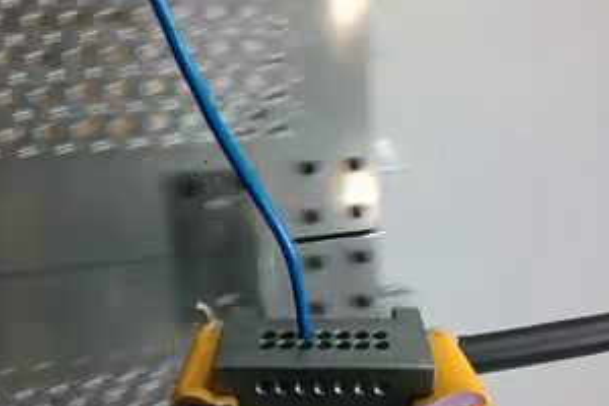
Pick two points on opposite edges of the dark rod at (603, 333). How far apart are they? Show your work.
Physical size ≈ 2.6 cm
Endpoints: (600, 315), (606, 349)
Size in the image = √((606 − 600)² + (349 − 315)²) = 35 px
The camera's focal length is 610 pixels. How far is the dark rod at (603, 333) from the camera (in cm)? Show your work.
Distance = focal length × physical size / size in the image = 610 × 2.6 / 35 = 45.3 cm
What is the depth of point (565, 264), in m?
0.46
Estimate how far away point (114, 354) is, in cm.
37.4
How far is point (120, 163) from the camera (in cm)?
36.0
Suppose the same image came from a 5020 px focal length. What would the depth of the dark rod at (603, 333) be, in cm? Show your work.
Distance = focal length × physical size / size in the image = 5020 × 2.6 / 35 = 372.9 cm
